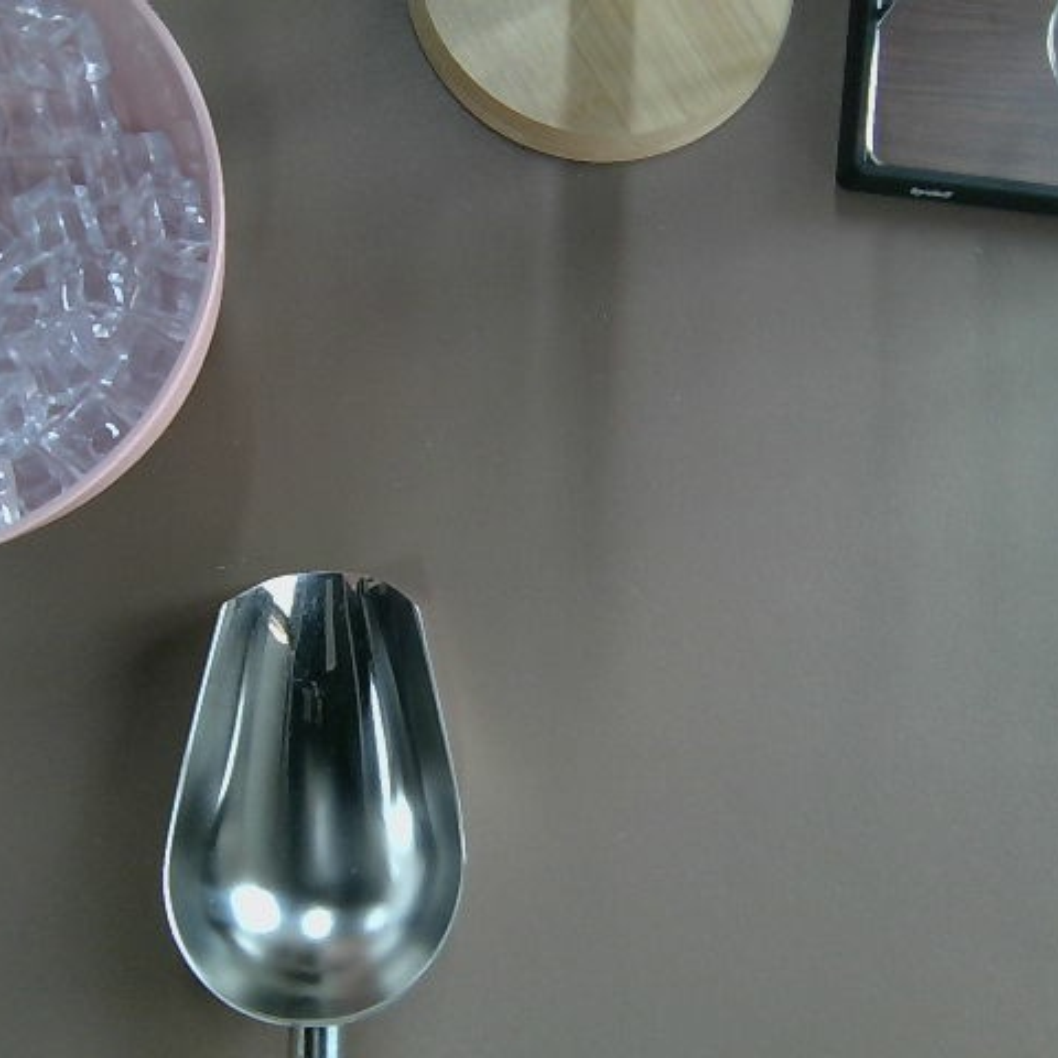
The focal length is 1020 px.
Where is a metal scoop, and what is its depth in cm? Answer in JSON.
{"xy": [311, 860], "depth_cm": 34.2}
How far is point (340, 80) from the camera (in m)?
0.390
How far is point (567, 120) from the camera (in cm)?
38.2
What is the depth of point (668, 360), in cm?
38.7
